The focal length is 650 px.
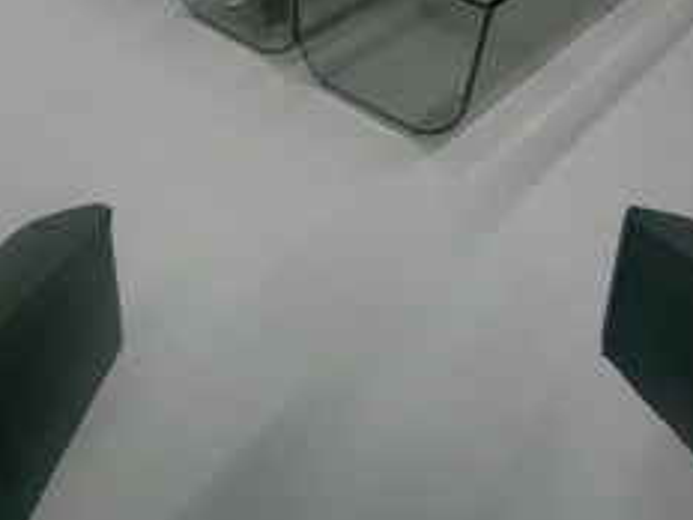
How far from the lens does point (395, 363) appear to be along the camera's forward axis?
138mm

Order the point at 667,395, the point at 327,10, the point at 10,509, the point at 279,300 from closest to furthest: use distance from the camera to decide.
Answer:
the point at 10,509 < the point at 667,395 < the point at 279,300 < the point at 327,10

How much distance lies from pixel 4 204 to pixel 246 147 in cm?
6.5

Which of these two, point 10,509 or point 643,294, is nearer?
point 10,509

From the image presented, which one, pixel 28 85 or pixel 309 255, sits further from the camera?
pixel 28 85

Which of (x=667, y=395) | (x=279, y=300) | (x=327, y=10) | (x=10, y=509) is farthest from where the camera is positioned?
(x=327, y=10)

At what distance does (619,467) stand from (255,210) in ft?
0.330

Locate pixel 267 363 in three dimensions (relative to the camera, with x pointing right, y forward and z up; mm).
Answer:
(-17, 136, -22)

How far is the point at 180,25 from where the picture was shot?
0.736ft

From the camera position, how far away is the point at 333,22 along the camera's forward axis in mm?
186

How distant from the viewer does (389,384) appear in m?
0.135

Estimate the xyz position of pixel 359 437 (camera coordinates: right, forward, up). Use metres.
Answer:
(0.002, 0.126, -0.034)

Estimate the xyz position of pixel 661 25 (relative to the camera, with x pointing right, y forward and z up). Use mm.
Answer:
(118, 247, 88)

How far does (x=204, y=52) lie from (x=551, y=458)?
16.4 cm

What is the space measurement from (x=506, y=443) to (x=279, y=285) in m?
0.060

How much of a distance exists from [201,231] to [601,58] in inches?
6.13

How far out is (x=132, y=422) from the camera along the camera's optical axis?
0.124 metres

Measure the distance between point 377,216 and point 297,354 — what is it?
0.153 ft

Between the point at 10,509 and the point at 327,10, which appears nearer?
the point at 10,509

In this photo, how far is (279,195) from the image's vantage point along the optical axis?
171 mm

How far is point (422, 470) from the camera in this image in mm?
123

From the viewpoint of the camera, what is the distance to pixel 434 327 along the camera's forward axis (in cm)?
14.5

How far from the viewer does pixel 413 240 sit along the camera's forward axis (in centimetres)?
16.3
